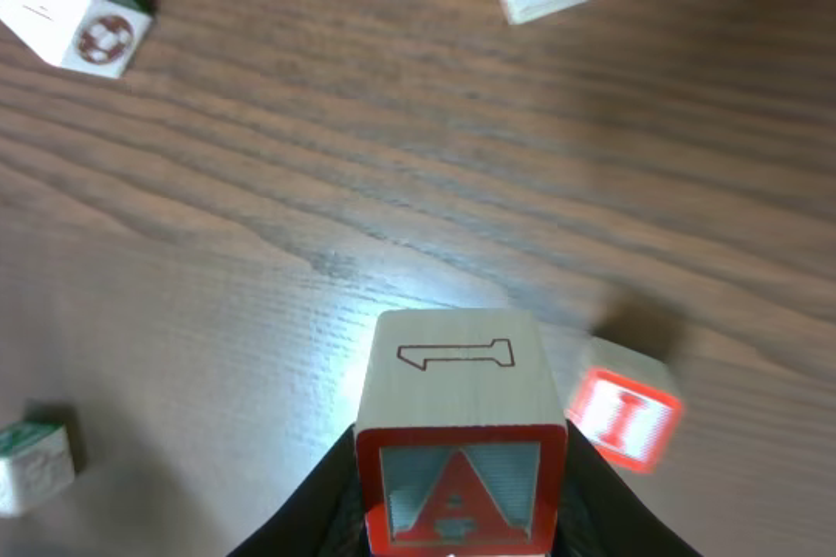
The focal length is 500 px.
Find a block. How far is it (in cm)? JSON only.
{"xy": [460, 424], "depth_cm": 7.0}
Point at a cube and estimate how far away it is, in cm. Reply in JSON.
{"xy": [624, 410], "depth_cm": 16.1}
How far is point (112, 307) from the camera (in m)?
0.231
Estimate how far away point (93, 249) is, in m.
0.226
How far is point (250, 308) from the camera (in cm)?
21.6
